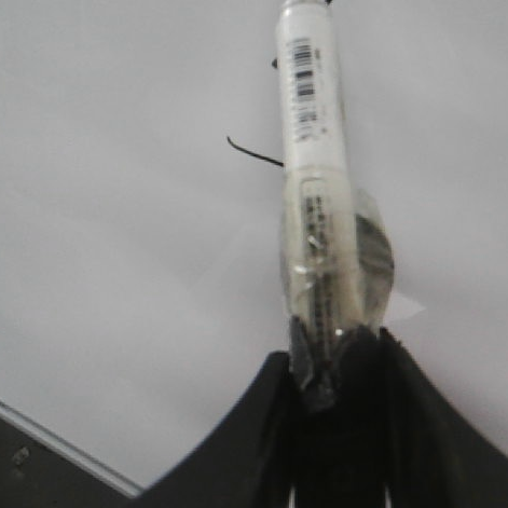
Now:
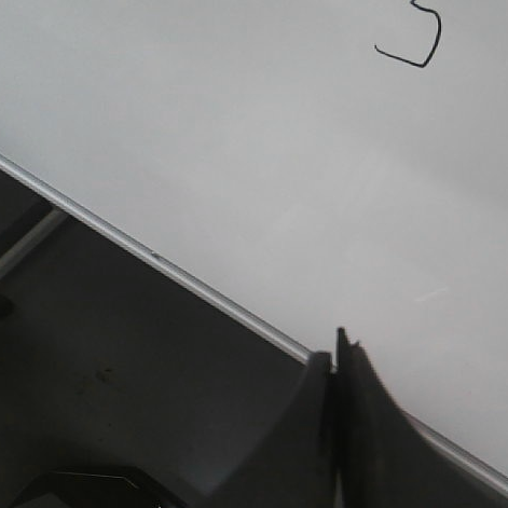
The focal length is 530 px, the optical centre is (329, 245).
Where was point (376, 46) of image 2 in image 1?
[230, 139]
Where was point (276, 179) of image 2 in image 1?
[127, 322]
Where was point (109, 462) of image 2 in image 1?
out of view
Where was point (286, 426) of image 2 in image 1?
on the gripper
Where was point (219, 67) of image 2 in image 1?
[6, 165]
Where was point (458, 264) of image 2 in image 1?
hidden
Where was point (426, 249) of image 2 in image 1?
hidden
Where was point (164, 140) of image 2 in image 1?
out of view
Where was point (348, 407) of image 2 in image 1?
on the gripper
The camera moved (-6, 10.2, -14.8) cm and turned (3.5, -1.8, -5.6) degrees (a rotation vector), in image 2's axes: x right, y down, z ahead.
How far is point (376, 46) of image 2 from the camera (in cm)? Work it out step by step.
In image 1: (230, 139)
Lens distortion: small
Corrected for the turn = (230, 139) rotated by (-3.5, 1.8, 5.6) degrees = (257, 165)
Parallax in x = 257 - 376 = -119 px
Pixels from centre = 257 - 329 = -72 px
Depth = (focal length · move right - pixels from centre · move ahead) / parallax = (530 · (-6) - (-72) · (-14.8)) / (-119) = (-3180 - 1065.6) / (-119) = -4245.6 / (-119) = 35.7 cm
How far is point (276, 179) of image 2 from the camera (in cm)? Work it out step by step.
In image 1: (127, 322)
Lens distortion: small
Corrected for the turn = (127, 322) rotated by (-3.5, 1.8, 5.6) degrees = (136, 335)
Parallax in y = 335 - 179 = 156 px
Pixels from centre = 335 - 245 = 90 px
Depth = (focal length · move down - pixels from centre · move ahead) / parallax = (530 · 10.2 - 90 · (-14.8)) / 156 = (5406 - (-1332)) / 156 = 6738 / 156 = 43.2 cm
